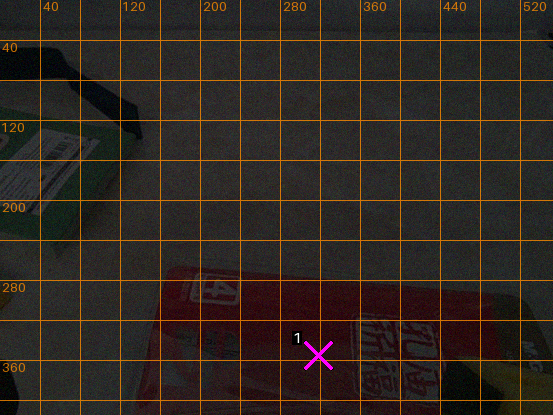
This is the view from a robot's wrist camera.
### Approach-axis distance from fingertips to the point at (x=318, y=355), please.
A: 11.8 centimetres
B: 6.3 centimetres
B

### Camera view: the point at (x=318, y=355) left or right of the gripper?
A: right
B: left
A

